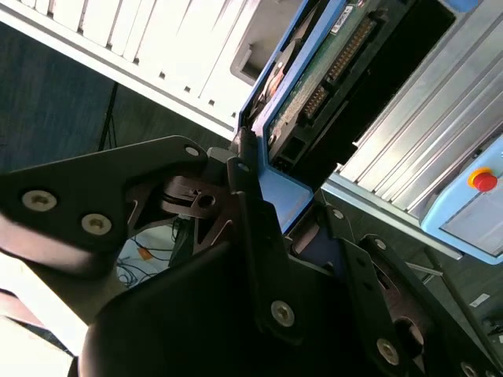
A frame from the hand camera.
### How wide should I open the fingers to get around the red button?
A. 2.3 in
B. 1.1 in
B.

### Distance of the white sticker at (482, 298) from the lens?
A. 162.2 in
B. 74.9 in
B.

